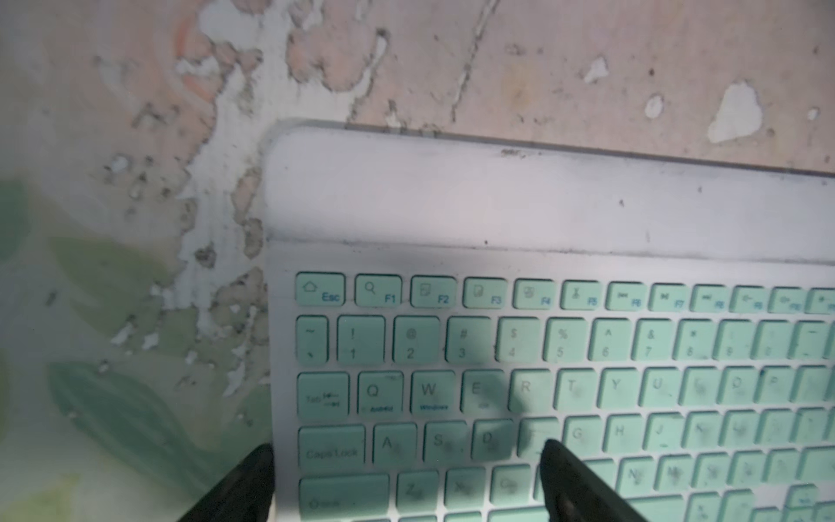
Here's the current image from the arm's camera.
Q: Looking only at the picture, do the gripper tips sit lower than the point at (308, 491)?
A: no
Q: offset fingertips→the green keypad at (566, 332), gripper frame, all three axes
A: right: 4.9 cm, then up: 3.1 cm, then forward: 1.1 cm
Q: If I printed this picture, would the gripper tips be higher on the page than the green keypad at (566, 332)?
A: no
